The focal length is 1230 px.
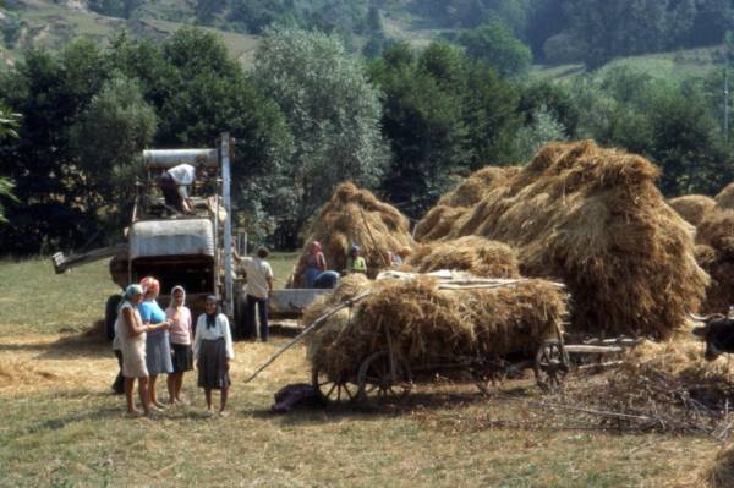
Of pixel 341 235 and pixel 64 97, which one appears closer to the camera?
pixel 341 235

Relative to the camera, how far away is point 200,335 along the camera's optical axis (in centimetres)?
1428

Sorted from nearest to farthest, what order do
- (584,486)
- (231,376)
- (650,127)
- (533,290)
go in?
(584,486) → (533,290) → (231,376) → (650,127)

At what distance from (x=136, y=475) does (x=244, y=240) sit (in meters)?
14.0

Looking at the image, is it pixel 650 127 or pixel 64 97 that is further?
pixel 650 127

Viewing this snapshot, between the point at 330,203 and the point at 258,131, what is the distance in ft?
62.7

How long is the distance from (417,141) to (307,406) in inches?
1681

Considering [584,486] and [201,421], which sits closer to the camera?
[584,486]

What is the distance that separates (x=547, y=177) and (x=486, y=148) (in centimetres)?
4275

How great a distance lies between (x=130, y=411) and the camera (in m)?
14.2

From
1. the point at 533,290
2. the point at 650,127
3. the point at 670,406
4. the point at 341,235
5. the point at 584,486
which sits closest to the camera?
the point at 584,486

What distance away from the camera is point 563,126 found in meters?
64.9

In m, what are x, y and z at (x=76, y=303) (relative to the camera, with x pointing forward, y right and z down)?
(29.12, -6.89, 1.42)

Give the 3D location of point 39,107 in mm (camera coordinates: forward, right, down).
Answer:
(47688, -12708, -5321)

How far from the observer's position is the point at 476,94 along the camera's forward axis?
6362cm

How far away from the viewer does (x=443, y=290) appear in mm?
14438

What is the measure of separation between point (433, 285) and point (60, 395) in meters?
5.35

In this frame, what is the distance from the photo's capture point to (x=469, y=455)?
11430 mm

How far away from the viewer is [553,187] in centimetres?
1814

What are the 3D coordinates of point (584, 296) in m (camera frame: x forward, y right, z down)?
(17.12, 3.03, 0.73)

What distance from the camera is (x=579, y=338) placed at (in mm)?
16656

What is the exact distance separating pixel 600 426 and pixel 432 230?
1511 cm

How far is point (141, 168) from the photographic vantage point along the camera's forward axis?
141ft
